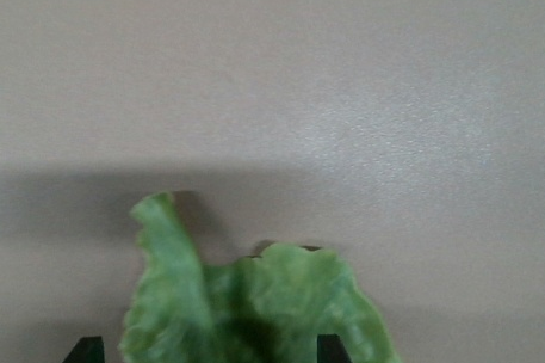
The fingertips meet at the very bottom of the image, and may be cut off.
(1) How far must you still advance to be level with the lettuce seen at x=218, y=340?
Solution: 18mm
